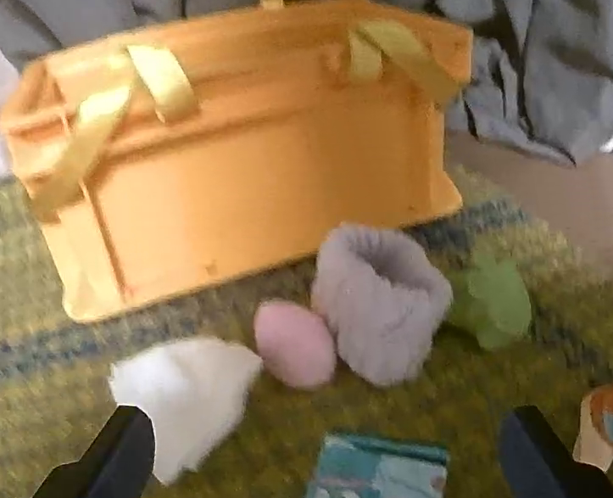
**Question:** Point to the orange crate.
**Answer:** (248,171)

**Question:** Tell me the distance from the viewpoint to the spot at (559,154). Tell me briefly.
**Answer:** Approximately 46.1 centimetres.

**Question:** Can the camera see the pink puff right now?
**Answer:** Yes

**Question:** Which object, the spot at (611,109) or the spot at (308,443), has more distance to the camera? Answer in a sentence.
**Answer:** The spot at (611,109), it's more distant.

